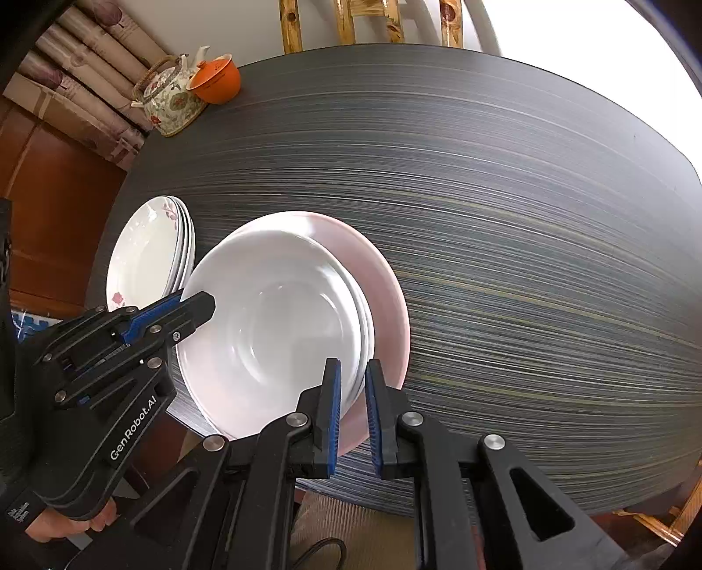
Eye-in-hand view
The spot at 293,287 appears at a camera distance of 16 centimeters.
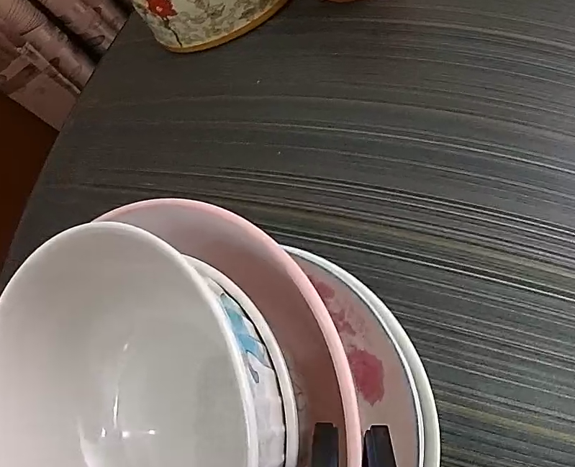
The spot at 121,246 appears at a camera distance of 13 centimeters.
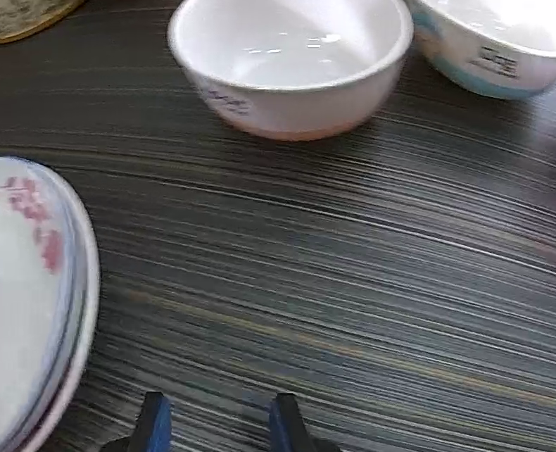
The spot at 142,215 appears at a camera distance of 22 centimeters.
